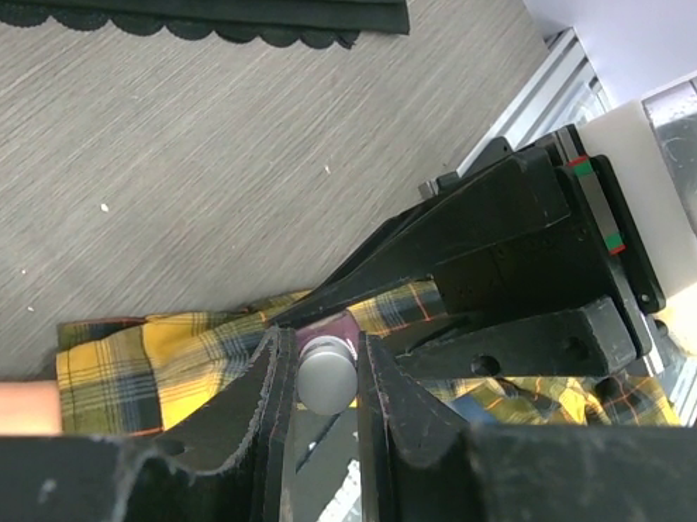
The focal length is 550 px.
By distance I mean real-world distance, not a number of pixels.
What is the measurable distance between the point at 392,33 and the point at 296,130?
146 millimetres

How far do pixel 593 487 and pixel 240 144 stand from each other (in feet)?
1.392

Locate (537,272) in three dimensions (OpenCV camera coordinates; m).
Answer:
(0.062, 0.004, 0.183)

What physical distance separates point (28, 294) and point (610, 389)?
0.578m

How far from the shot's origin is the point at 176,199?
1.313ft

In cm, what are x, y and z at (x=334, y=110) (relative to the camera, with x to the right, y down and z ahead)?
(-1.3, -13.1, 48.3)

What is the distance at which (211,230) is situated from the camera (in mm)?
415

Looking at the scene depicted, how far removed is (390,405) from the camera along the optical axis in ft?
0.300

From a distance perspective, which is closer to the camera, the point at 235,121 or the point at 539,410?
the point at 235,121

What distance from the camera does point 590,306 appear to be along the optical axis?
15.5cm

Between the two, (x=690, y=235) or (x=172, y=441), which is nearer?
(x=172, y=441)

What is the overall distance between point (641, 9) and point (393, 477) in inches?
27.46

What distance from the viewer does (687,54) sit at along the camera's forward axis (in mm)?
631

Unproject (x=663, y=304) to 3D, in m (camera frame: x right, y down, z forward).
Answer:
(0.093, 0.013, 0.162)

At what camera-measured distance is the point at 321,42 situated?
47.6 cm

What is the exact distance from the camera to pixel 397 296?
452 mm

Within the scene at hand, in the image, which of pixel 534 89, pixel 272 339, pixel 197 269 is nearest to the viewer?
pixel 272 339

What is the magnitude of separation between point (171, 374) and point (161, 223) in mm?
112

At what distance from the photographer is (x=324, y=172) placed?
47.4 cm

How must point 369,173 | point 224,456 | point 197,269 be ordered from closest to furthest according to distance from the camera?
point 224,456 → point 197,269 → point 369,173

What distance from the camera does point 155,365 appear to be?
0.346 m

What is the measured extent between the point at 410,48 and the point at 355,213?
17.7cm

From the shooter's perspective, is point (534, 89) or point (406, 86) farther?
point (534, 89)
